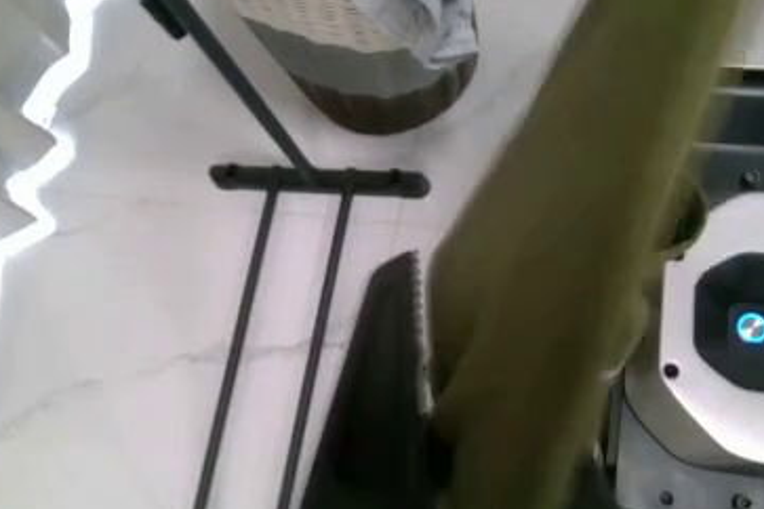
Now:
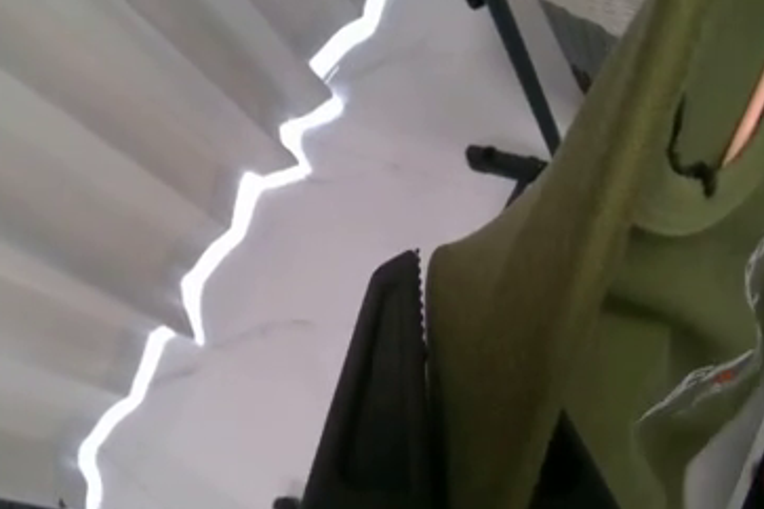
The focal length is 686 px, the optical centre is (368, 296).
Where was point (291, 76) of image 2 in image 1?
[4, 129]
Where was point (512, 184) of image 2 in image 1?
[262, 195]
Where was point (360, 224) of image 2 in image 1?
[122, 267]
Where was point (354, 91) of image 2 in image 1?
[79, 131]
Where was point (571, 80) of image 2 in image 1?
[293, 87]
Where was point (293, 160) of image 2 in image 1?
[30, 217]
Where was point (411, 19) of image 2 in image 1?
[122, 47]
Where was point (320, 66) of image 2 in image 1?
[36, 111]
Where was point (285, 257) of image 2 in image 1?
[49, 321]
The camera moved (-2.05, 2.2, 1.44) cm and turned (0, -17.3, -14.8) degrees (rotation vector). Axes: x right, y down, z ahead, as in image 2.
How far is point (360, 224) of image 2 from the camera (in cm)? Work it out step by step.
In image 1: (122, 267)
Lens distortion: small
Corrected for the turn = (122, 267) rotated by (0, 17.3, 14.8) degrees = (351, 236)
Parallax in y = 236 - 224 = 12 px
Pixels from centre = 236 - 296 = -60 px
Depth = (focal length * move down - pixels from centre * move ahead) / parallax = (686 * 2.2 - (-60) * 1.44) / 12 = (1509.2 - (-86.4)) / 12 = 1595.6 / 12 = 133.0 cm
